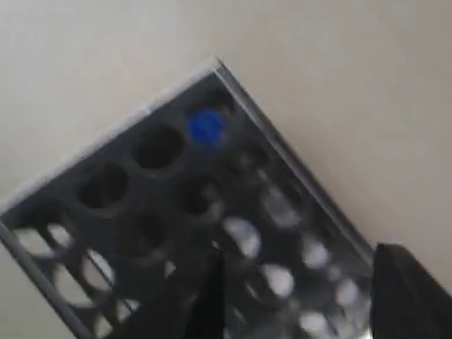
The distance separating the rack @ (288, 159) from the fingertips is 11.9 cm.
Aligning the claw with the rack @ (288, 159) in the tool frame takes 0.5 cm left and 2.0 cm down.
